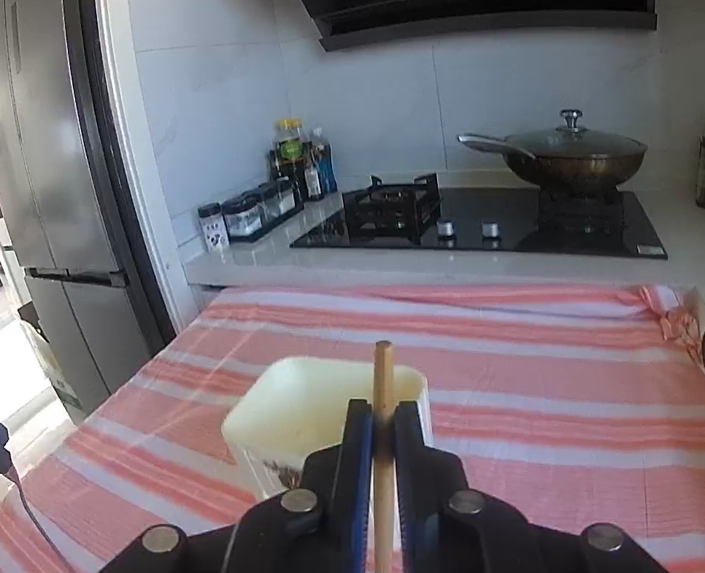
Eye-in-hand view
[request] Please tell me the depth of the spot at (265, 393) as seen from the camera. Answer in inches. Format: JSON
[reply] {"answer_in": 16.6}
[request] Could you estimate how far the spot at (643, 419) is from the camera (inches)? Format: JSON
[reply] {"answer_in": 16.4}
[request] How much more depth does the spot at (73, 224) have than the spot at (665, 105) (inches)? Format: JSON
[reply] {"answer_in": 7.5}
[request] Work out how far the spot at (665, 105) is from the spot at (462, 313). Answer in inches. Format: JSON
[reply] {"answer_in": 32.9}
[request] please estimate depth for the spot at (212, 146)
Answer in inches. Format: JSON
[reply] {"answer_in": 41.6}
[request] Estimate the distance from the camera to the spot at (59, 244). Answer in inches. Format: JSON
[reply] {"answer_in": 45.6}
